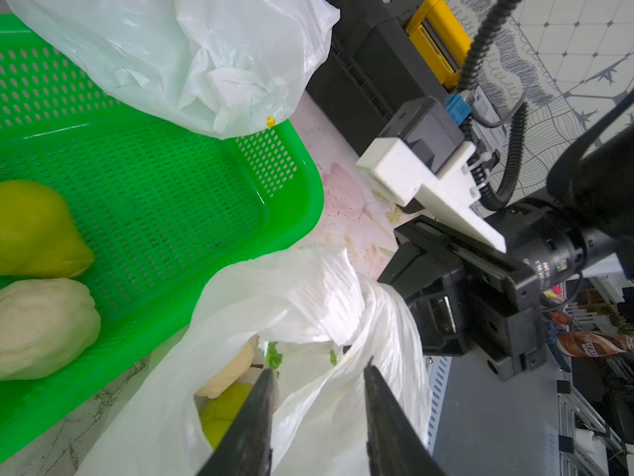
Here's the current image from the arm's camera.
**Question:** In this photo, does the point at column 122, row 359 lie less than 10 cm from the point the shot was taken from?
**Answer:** no

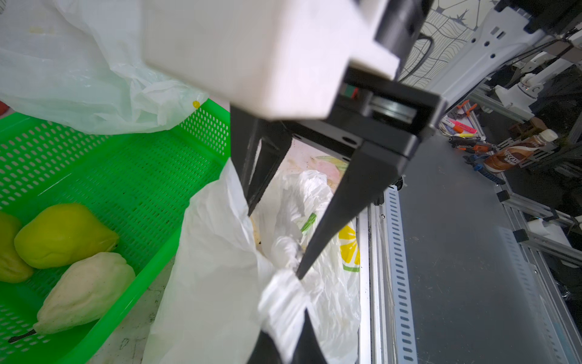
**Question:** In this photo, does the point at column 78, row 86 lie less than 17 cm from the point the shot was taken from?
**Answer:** no

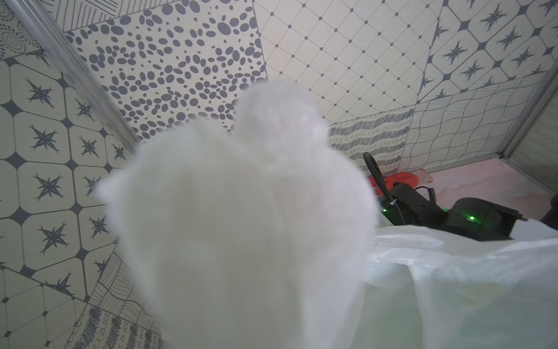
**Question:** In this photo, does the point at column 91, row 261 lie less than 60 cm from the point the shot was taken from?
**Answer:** yes

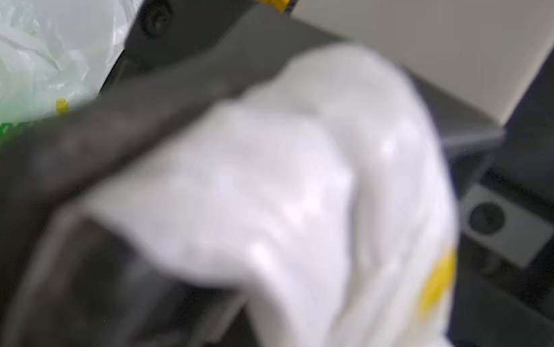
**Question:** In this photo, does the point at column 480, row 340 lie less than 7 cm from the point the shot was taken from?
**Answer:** no

